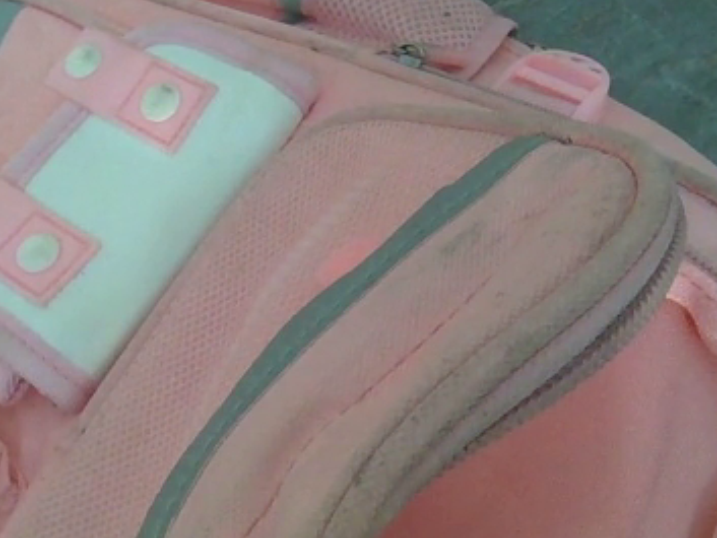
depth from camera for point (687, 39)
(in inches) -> 13.8 in
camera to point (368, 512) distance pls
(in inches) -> 3.5 in
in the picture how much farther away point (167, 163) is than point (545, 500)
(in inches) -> 2.3 in
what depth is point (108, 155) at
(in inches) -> 9.8 in
